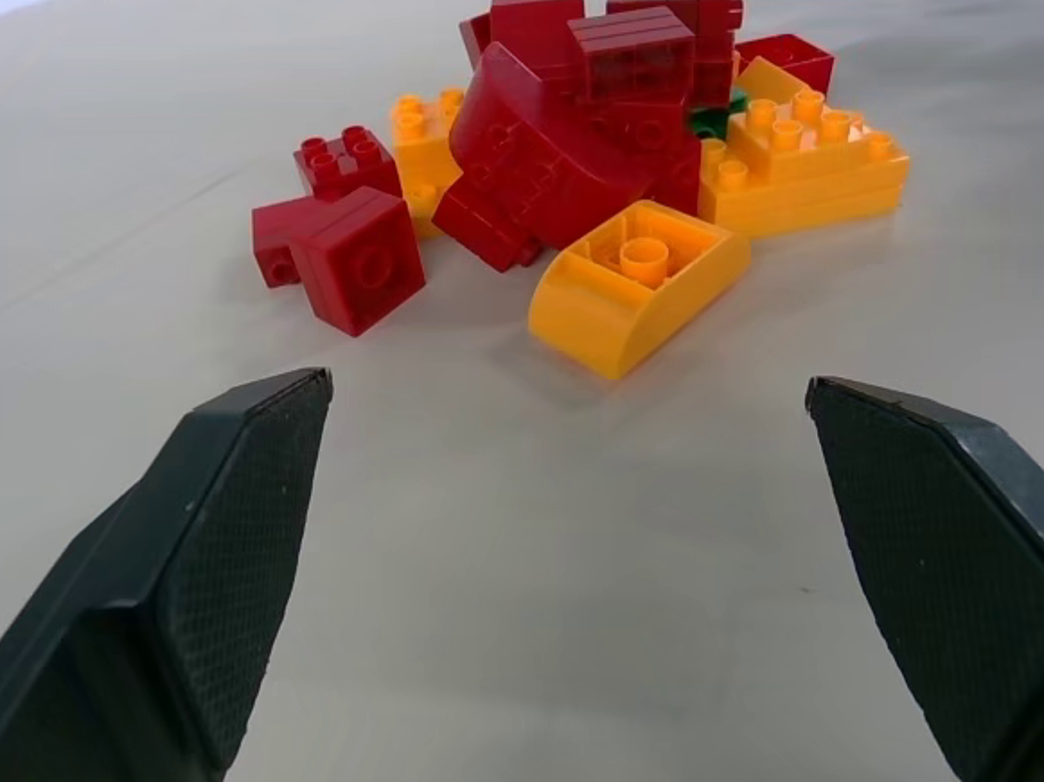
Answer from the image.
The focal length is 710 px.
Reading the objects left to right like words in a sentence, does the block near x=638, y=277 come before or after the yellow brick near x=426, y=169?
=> after
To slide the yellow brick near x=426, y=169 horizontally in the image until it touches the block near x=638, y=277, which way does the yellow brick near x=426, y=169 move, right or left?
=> right
